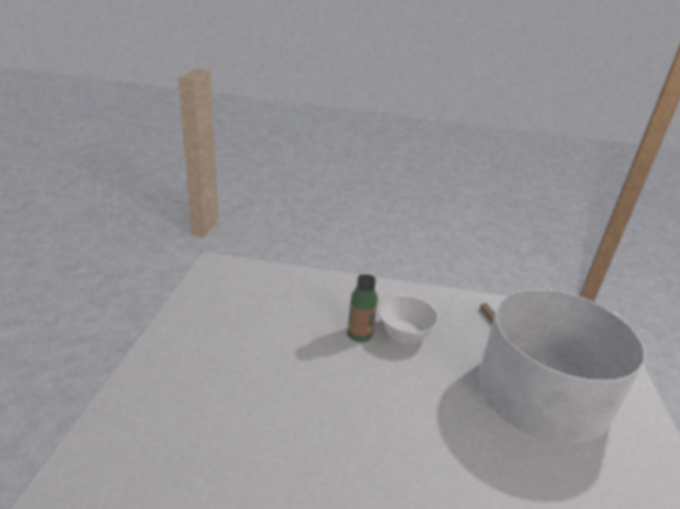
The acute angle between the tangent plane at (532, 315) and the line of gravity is 0°.
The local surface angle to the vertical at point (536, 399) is 1°.
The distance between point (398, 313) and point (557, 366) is 27 cm.
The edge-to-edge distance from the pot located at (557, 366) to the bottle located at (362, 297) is 18 cm.
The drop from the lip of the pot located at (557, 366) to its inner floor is 12 cm.
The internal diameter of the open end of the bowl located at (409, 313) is 9 cm.
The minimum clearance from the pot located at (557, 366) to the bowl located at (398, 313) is 8 cm.
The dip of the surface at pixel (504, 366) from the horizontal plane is 90°.
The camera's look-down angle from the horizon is 31°.
